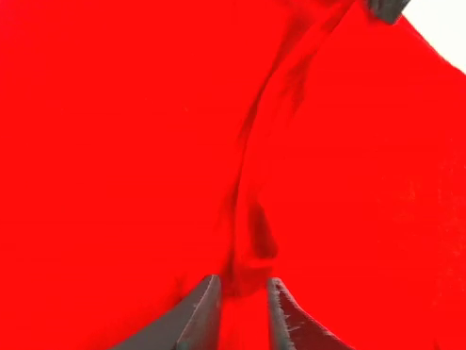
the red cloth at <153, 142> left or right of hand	left
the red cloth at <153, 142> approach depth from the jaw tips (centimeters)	7.1
